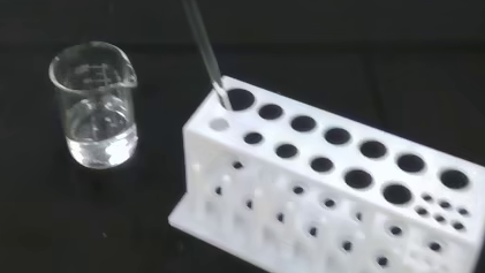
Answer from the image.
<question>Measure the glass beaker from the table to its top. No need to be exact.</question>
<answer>Approx. 4 in</answer>
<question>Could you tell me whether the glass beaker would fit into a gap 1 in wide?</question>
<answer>No</answer>
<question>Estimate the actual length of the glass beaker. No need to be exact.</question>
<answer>Approx. 4 in</answer>
